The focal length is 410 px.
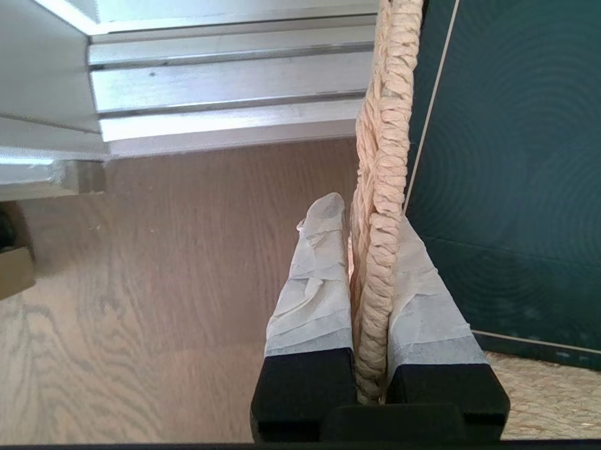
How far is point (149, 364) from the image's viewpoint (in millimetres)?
503

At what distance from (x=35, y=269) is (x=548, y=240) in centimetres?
51.6

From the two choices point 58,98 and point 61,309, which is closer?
point 58,98

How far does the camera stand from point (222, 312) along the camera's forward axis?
1.648 feet

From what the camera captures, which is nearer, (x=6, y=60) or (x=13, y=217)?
(x=6, y=60)

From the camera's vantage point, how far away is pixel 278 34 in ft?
1.317

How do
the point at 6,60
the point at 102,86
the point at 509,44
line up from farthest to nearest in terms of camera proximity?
the point at 102,86
the point at 6,60
the point at 509,44

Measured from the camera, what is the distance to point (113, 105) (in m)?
0.400

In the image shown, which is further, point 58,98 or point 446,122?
point 58,98

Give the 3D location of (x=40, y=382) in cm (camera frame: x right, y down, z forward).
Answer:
(-31.3, 19.0, 49.5)

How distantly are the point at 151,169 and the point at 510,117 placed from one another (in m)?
0.403

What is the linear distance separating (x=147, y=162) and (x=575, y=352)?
0.440 meters

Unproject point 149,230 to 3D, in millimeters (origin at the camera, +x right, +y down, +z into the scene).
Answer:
(-176, 7, 483)

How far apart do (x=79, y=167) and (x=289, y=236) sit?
9.36 inches

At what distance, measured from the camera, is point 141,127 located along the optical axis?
40.5 cm

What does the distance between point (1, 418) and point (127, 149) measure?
1.201 feet

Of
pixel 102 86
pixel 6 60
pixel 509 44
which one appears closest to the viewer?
pixel 509 44

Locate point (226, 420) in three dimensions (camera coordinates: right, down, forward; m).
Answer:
(-0.094, 0.251, 0.520)

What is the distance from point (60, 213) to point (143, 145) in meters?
0.135

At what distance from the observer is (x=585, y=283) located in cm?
17.3

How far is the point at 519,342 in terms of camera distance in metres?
0.175

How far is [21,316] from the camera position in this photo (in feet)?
1.586

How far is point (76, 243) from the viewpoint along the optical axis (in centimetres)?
47.8
